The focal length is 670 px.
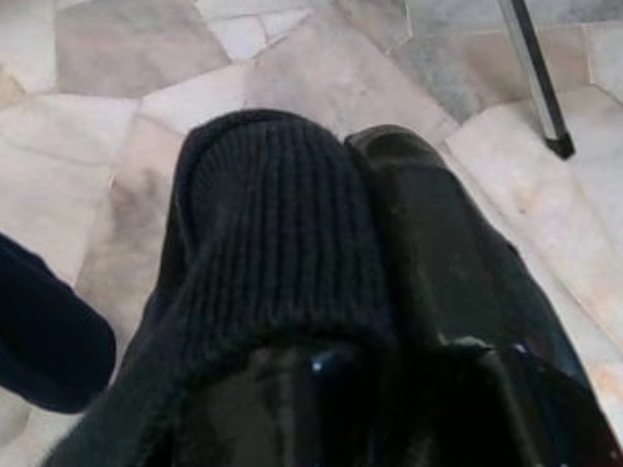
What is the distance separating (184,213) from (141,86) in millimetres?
977

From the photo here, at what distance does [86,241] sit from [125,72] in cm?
29.5

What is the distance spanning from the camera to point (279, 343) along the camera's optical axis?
7.7cm

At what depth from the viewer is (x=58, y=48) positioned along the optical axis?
104.4 cm

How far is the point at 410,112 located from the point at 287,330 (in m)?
0.89

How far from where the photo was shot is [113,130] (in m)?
0.96

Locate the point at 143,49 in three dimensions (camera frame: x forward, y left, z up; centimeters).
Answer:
(102.7, 27.3, 29.7)

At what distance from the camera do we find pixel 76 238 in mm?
887

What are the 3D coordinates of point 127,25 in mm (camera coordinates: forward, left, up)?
(1056, 310, 349)

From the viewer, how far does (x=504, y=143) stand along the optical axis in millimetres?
907

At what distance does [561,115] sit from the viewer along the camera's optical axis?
86.1cm

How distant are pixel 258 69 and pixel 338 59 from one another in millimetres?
123

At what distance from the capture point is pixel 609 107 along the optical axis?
3.025 feet

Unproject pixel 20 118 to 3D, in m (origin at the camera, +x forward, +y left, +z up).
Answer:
(0.986, 0.459, 0.179)

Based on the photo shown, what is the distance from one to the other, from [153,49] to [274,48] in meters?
0.20

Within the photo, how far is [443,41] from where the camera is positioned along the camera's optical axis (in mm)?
988

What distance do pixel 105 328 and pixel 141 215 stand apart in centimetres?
22.0

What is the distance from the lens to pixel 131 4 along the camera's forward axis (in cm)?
107.6
